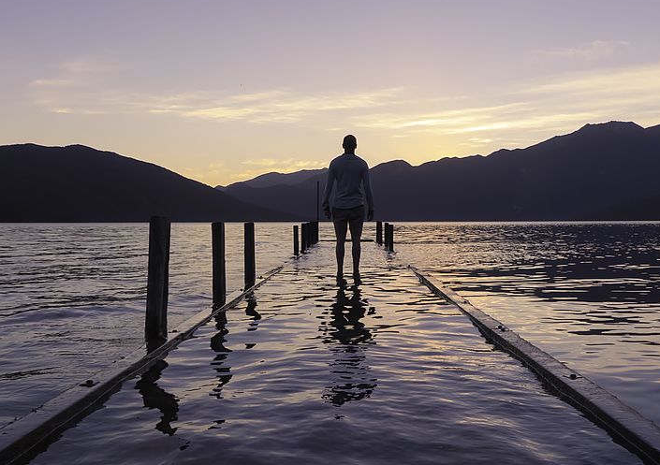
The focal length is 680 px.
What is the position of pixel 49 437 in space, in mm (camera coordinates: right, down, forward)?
(-1757, 1284, 4275)

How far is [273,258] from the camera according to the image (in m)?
29.0

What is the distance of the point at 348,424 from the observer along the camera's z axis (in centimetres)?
442

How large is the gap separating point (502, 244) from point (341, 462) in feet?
136

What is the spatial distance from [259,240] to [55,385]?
4832 cm

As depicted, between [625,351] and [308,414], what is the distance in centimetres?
486

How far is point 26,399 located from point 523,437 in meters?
4.19

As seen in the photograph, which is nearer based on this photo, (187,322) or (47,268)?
(187,322)

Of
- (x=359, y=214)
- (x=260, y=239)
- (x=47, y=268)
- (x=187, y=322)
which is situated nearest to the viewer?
(x=187, y=322)

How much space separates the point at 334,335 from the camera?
8054mm

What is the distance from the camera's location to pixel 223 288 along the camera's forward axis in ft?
37.3

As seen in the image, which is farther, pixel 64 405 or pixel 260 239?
pixel 260 239

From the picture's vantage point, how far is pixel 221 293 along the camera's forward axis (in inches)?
443

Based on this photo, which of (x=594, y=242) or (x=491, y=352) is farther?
(x=594, y=242)

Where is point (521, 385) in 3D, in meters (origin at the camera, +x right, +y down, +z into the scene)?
(1.58, 1.27, 5.61)

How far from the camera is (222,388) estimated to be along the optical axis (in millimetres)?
5529

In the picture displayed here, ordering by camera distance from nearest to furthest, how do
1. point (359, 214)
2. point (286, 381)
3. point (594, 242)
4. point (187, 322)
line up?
point (286, 381), point (187, 322), point (359, 214), point (594, 242)

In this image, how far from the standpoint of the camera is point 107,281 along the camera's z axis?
18.7 meters

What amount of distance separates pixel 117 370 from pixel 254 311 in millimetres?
4868

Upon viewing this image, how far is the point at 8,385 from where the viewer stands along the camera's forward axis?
6.47 metres

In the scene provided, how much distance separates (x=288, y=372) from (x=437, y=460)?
8.25 feet

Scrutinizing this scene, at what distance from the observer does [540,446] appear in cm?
402

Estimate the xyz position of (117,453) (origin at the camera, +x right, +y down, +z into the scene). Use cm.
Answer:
(-123, 127, 393)
